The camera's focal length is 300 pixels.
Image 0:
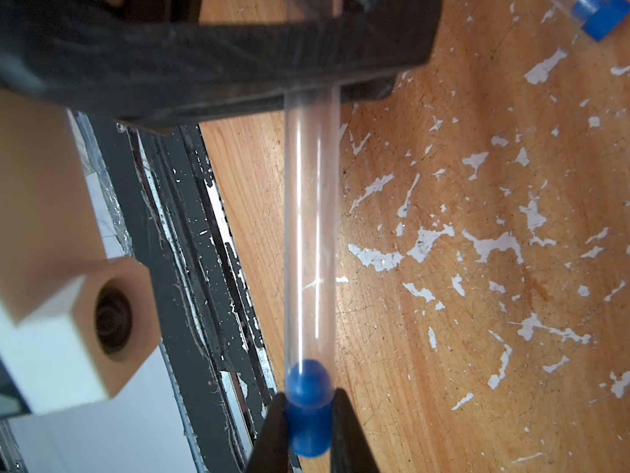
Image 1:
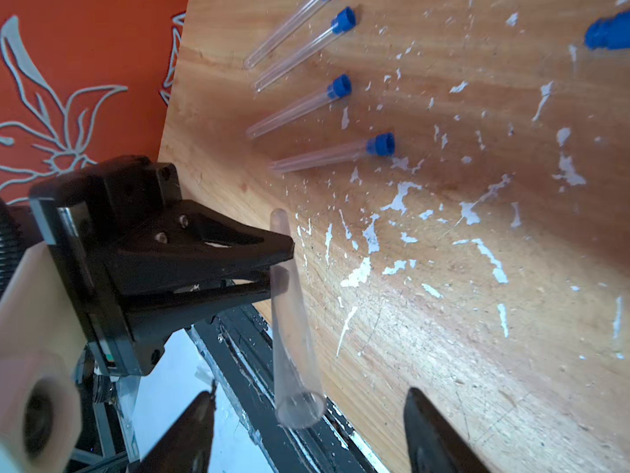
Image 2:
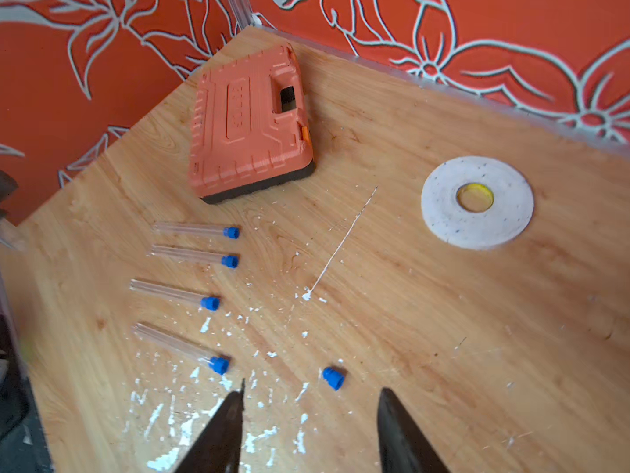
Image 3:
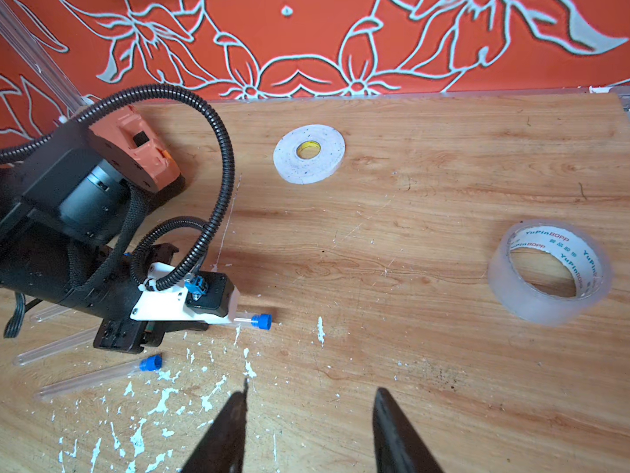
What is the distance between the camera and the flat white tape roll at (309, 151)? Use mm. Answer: 508mm
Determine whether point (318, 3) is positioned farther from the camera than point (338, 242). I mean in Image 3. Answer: yes
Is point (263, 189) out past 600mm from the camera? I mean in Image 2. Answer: no
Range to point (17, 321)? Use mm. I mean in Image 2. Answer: 464mm
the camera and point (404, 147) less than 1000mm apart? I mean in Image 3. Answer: yes
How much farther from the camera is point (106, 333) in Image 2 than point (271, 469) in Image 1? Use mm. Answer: 83mm
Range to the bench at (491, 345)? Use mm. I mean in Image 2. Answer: 301mm
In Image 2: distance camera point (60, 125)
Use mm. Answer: 586mm
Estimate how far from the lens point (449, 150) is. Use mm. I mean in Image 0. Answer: 186mm
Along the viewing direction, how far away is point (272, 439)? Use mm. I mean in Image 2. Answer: 309mm
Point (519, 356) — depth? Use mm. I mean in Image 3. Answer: 297mm
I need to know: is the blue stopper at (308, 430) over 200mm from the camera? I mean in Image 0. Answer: no
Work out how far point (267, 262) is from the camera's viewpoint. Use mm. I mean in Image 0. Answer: 243mm
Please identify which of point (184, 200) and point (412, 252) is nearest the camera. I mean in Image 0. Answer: point (412, 252)
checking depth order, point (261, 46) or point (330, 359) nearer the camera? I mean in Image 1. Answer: point (330, 359)
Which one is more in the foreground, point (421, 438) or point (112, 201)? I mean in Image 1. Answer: point (421, 438)
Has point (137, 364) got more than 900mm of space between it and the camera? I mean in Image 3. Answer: no
